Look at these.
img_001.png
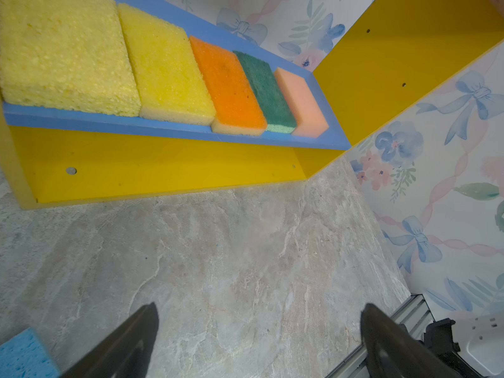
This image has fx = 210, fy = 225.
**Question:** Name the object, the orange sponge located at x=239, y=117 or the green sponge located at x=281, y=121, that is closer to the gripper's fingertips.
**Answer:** The orange sponge

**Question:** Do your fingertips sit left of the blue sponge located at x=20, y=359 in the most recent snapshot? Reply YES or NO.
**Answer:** NO

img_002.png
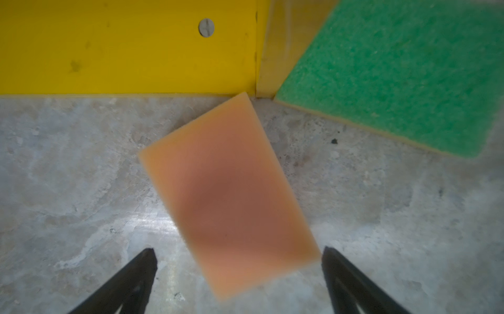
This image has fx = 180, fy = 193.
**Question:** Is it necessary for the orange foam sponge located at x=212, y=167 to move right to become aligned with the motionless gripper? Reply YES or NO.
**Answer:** YES

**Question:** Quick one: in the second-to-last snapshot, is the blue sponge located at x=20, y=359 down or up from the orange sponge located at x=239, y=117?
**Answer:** Down

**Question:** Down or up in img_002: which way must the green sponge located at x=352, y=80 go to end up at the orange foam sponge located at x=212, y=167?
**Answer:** Down

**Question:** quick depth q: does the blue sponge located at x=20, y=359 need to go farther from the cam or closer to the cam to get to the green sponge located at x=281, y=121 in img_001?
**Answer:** Farther

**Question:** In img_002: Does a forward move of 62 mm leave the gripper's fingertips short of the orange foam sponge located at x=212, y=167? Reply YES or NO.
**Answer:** NO

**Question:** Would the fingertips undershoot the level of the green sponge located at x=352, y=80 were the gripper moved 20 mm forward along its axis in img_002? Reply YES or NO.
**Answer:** YES

